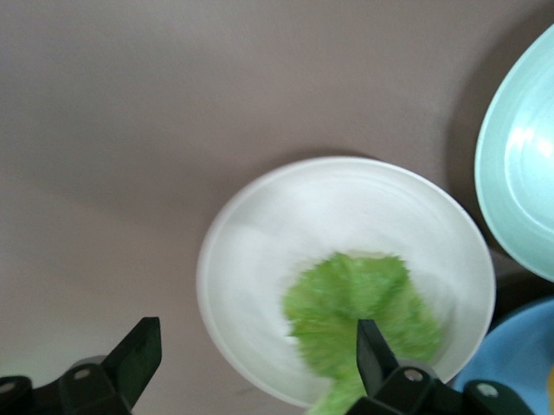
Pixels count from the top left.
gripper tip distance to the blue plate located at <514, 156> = 8 inches
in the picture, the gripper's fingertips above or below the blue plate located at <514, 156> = below
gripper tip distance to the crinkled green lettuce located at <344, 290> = 5 inches
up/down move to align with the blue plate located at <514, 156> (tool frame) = up by 4 inches
